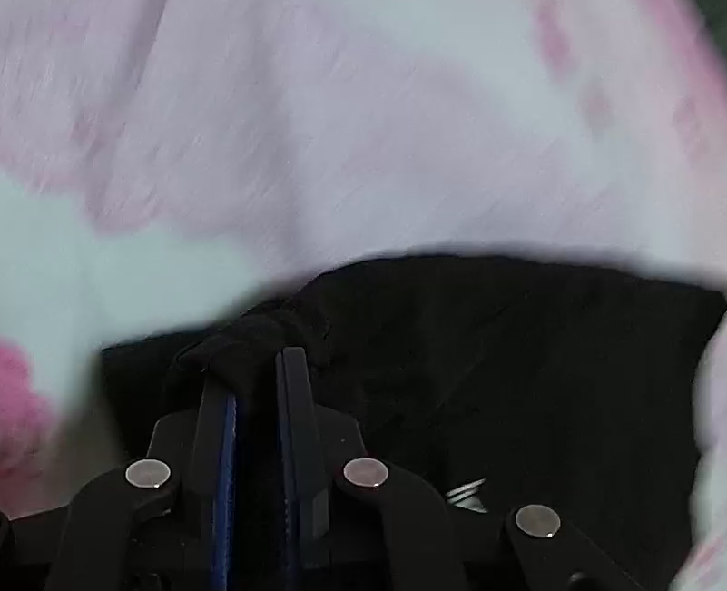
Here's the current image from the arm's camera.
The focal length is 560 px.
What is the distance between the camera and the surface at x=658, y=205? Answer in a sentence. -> The z-distance from the camera to the surface at x=658, y=205 is 0.407 meters.
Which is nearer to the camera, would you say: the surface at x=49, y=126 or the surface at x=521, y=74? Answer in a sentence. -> Checking the surface at x=49, y=126 against the surface at x=521, y=74, the one with less depth is the surface at x=49, y=126.
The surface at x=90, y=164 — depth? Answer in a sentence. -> From the viewpoint of this photo, the surface at x=90, y=164 is 0.137 meters away.
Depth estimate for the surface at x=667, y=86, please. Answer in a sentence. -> The z-distance from the camera to the surface at x=667, y=86 is 0.528 meters.
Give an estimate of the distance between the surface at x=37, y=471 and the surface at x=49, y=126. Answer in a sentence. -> As the crow flies, the surface at x=37, y=471 to the surface at x=49, y=126 is 0.092 meters.
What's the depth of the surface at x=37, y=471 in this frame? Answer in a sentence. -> Judging by eye, the surface at x=37, y=471 is 0.117 meters from the camera.
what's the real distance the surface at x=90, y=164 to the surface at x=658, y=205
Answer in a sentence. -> The surface at x=658, y=205 lies at a distance from the surface at x=90, y=164 of about 0.415 meters.
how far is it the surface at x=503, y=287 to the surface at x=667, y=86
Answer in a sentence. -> The real-world distance between the surface at x=503, y=287 and the surface at x=667, y=86 is approximately 0.461 meters.
